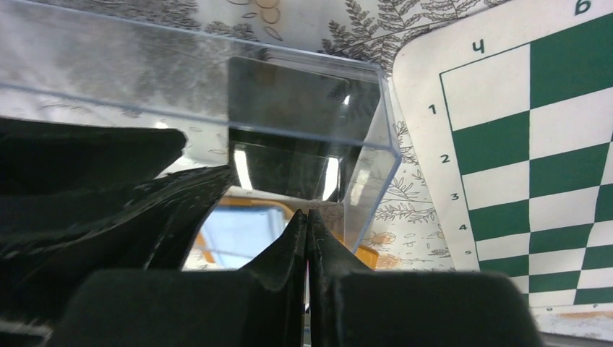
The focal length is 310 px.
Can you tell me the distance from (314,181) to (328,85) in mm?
79

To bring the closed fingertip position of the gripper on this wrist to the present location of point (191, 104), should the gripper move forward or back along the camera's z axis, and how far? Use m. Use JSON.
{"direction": "forward", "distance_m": 0.027}

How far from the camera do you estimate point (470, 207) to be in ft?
0.702

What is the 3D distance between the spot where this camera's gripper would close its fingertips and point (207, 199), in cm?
4.7

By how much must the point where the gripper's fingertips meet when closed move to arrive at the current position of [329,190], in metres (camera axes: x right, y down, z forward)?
(0.015, -0.009, 0.063)

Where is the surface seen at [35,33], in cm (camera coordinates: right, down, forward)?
(-13.7, -7.2, 15.5)

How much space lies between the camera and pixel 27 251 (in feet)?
0.237

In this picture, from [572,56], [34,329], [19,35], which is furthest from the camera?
[19,35]

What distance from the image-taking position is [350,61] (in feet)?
0.486

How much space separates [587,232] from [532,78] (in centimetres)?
14.8

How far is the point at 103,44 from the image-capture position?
155mm

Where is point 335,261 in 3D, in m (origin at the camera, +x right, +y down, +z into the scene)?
(0.007, 0.023, 0.086)

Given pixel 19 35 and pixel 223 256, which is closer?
pixel 19 35

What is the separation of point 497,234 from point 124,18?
27.0 centimetres

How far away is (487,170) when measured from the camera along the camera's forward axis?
0.618 feet

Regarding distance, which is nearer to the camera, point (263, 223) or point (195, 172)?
point (195, 172)

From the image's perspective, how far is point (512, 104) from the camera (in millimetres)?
155

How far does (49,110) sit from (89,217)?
15.3 cm

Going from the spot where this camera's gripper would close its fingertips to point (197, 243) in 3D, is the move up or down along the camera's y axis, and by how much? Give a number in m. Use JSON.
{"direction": "down", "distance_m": 0.044}

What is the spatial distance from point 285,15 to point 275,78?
27 mm

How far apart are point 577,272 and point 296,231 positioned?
0.916ft

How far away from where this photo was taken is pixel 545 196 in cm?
19.9

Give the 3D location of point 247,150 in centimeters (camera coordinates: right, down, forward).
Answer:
(-3.8, -1.6, 19.4)

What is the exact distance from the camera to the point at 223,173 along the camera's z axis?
0.142 m

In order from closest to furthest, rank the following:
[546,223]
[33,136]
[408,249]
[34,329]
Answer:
1. [34,329]
2. [33,136]
3. [546,223]
4. [408,249]

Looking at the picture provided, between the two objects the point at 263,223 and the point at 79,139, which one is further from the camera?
the point at 263,223

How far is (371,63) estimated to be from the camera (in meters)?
0.148
